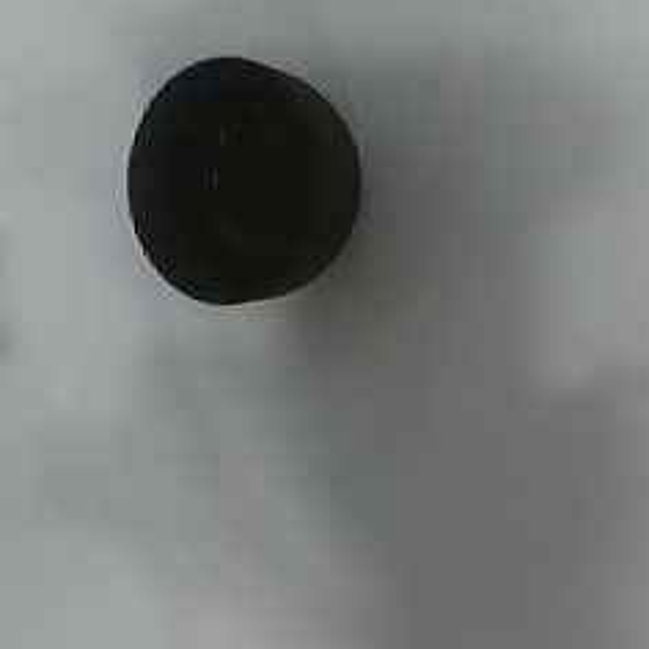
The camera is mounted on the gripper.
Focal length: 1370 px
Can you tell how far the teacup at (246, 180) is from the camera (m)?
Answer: 0.295 metres.
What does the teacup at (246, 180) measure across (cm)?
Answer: 4.9 centimetres.
